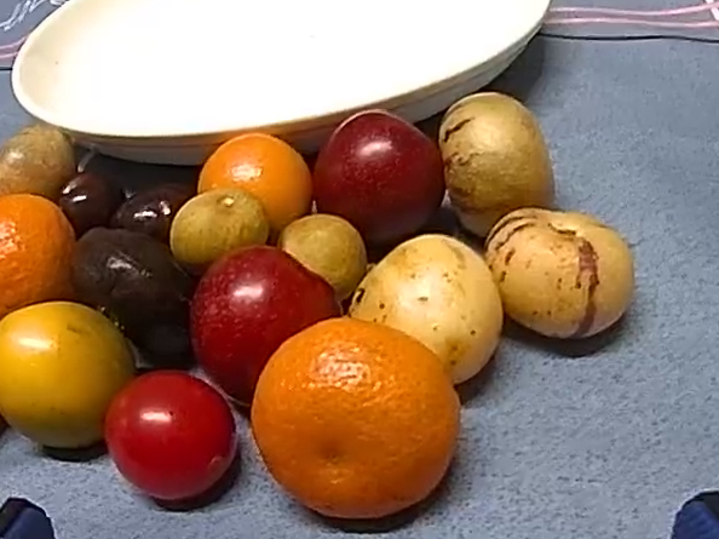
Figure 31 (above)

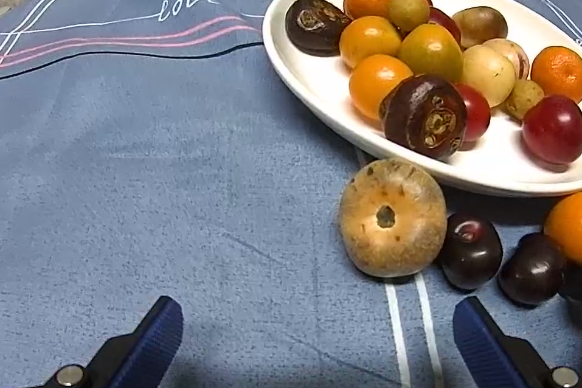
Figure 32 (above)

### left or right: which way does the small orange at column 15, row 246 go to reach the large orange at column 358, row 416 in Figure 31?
right

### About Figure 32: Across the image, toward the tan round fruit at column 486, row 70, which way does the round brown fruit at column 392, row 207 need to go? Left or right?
right

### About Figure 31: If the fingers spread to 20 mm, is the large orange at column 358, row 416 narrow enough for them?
no

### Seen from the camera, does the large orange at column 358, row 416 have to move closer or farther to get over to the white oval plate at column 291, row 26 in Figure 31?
farther

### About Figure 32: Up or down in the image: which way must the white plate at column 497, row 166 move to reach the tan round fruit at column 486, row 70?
up

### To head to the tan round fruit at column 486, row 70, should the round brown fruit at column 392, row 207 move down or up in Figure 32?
up

